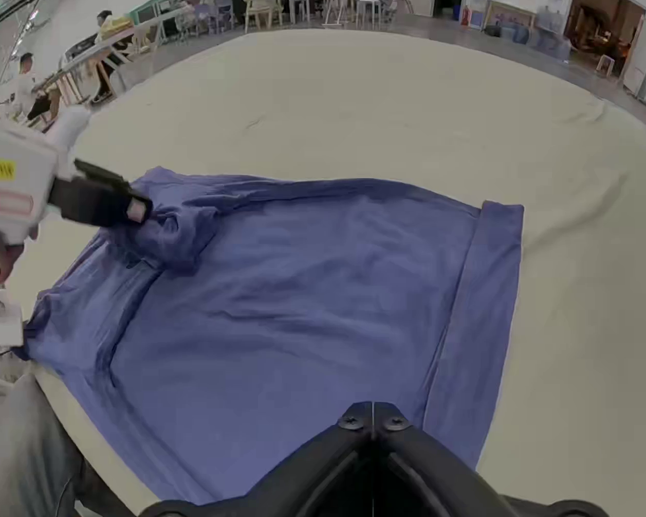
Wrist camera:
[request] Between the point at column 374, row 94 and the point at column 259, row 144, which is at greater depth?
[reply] point at column 374, row 94
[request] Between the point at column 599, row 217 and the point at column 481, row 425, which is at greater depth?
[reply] point at column 599, row 217
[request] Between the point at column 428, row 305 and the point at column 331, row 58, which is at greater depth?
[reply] point at column 331, row 58
